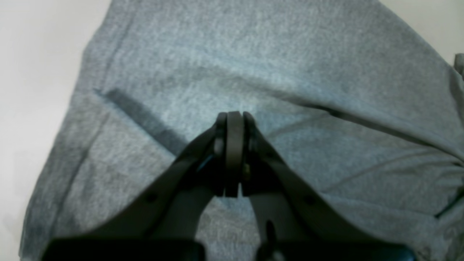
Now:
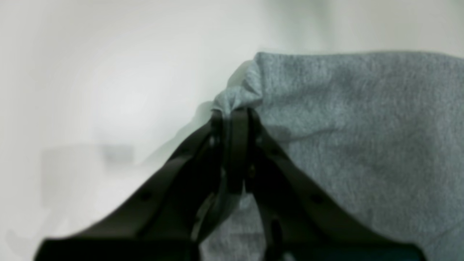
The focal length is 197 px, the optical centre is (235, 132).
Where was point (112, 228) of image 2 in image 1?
on the gripper
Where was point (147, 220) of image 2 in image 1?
on the gripper
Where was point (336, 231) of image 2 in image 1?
on the gripper
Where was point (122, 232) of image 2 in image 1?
on the gripper
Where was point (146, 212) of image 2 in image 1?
on the gripper
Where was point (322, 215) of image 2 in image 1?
on the gripper
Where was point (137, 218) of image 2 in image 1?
on the gripper
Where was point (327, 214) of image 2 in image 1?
on the gripper
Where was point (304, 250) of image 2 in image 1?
on the gripper
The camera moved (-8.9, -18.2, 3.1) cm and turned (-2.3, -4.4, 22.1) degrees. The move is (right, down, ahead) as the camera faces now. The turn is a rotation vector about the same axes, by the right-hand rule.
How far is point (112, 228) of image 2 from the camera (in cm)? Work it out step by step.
Same point in image 1: it moves with the camera, so can't triangulate
Depth by eye ≈ 5.0 cm
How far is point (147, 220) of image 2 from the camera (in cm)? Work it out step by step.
Same point in image 1: it moves with the camera, so can't triangulate
Depth by eye ≈ 5.4 cm
